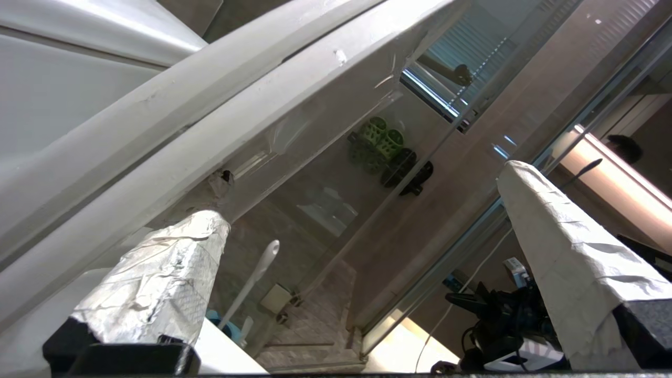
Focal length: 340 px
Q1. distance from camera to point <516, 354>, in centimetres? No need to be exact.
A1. 58 cm from the camera.

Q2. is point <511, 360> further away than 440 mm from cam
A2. yes

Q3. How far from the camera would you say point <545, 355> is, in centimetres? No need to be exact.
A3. That's 57 cm.

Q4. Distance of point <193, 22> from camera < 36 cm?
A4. no

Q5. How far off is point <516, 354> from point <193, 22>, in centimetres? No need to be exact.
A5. Roughly 89 cm.

